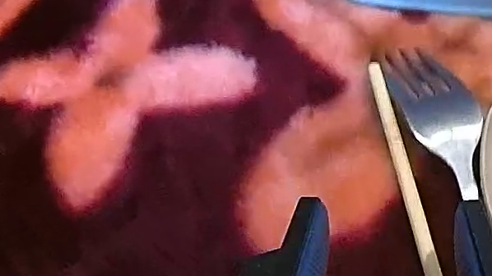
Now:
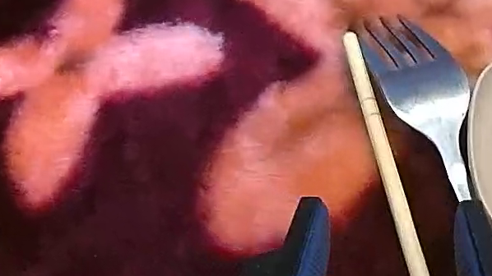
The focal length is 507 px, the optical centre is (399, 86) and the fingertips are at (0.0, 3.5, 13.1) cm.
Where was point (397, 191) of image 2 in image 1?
[416, 208]
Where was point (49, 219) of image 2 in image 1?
[90, 223]
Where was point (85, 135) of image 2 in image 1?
[125, 146]
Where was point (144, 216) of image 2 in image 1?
[182, 225]
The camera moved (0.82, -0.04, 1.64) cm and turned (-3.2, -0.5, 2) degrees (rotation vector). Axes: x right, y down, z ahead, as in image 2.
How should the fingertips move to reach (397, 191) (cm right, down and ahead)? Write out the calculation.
Same point in image 1: (416, 208)
Lens distortion: small
Corrected for the turn = (416, 208) rotated by (3.2, 0.5, -2) degrees = (424, 178)
Shift in x = 424 - 397 = 27 px
Pixels from centre = 424 - 399 = 25 px
Depth = (focal length * move right - pixels from centre * move ahead) / shift = (507 * 0.82 - 25 * 1.64) / 27 = (415.74 - 41) / 27 = 374.74 / 27 = 13.9 cm
Right of the camera = (x - centre x) * depth / focal length = (397 - 399) * 13.9 / 507 = -0.1 cm
Down from the camera = (y - centre y) * depth / focal length = (191 - 86) * 13.9 / 507 = 2.9 cm
Offset = (right, down, depth) - fingertips = (-0.1, 2.9, 13.9) - (0.0, 3.5, 13.1) = (-0.1, -0.6, 0.8) cm
Between the fingers? maybe
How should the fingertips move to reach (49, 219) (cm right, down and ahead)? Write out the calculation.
Same point in image 1: (90, 223)
Lens distortion: too large to triangulate
Estimated depth ~ 11.4 cm
Right of the camera ~ -9.8 cm
Down from the camera ~ 3.8 cm
Offset = (right, down, depth) - fingertips = (-9.8, 3.8, 11.4) - (0.0, 3.5, 13.1) = (-9.8, 0.3, -1.7) cm
Between the fingers? no
